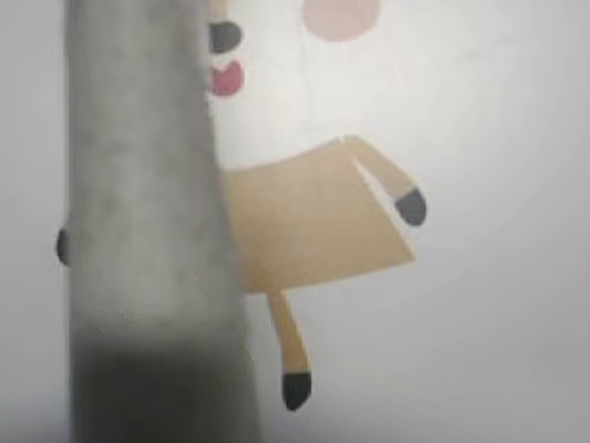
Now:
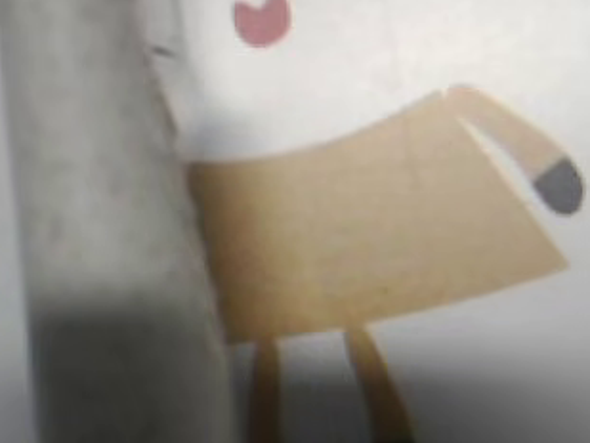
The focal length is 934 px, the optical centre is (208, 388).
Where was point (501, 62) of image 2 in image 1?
[378, 122]
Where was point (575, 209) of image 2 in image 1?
[421, 222]
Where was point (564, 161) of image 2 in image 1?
[415, 191]
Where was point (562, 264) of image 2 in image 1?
[410, 257]
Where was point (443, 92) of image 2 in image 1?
[341, 139]
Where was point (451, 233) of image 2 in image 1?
[342, 232]
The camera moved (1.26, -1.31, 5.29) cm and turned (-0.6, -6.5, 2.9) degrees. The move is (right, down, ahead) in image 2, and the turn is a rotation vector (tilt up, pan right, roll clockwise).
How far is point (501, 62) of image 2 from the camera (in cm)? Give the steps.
Match in image 1: (378, 122)
Lens distortion: small
With the camera's turn undone = (378, 122) rotated by (0.6, 6.5, -2.9) degrees = (476, 93)
Parallax in y = 93 − 62 = 31 px
Pixels from centre = 93 − 388 = -295 px
Depth = (focal length × move down − pixels from centre × move ahead) ÷ parallax = (934 × (-1.31) − (-295) × 5.29) ÷ 31 = (-1223.54 − (-1560.55)) ÷ 31 = 337.01 ÷ 31 = 10.9 cm
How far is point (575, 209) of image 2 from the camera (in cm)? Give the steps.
Match in image 1: (421, 222)
Lens distortion: small
With the camera's turn undone = (421, 222) rotated by (0.6, 6.5, -2.9) degrees = (527, 193)
Parallax in x = 527 − 575 = -48 px
Pixels from centre = 527 − 208 = 319 px
Depth = (focal length × move right − pixels from centre × move ahead) ÷ parallax = (934 × 1.26 − 319 × 5.29) ÷ (-48) = (1176.84 − 1687.51) ÷ (-48) = -510.67 ÷ (-48) = 10.6 cm
